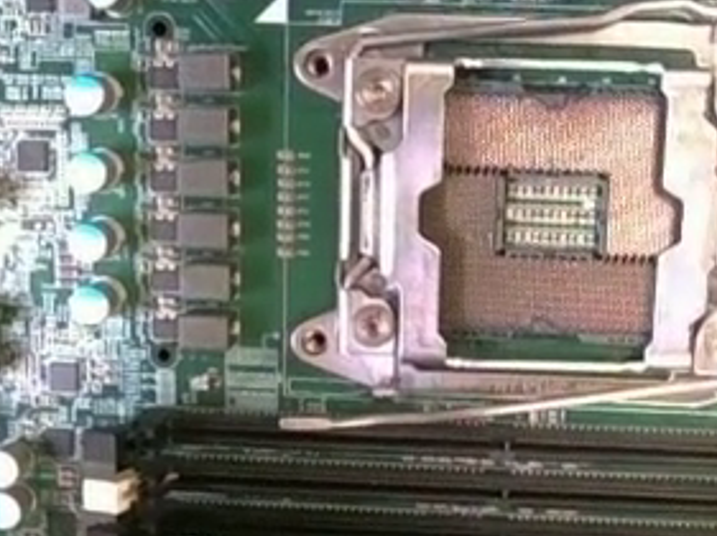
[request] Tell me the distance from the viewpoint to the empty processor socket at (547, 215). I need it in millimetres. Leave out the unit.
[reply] 199
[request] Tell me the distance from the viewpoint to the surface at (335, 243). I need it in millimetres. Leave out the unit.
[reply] 206
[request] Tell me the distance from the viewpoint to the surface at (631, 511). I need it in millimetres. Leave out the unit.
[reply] 203
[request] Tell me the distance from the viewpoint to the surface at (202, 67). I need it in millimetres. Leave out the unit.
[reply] 200
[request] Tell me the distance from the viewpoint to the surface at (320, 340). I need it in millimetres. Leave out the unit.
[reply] 210
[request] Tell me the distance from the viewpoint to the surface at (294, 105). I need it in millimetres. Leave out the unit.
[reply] 204
